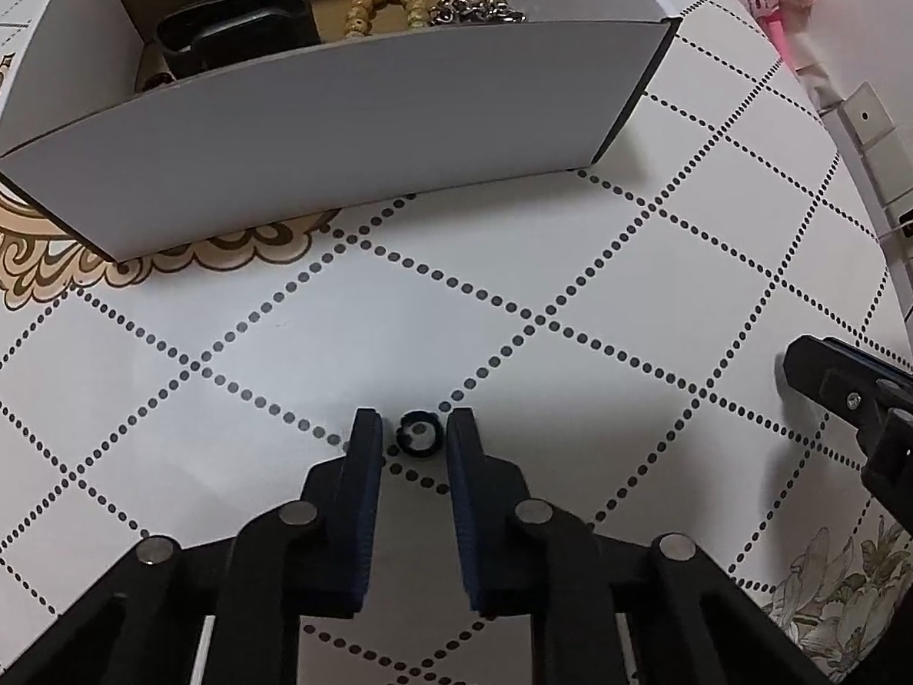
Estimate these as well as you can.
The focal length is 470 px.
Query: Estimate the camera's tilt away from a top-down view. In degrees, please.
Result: 13°
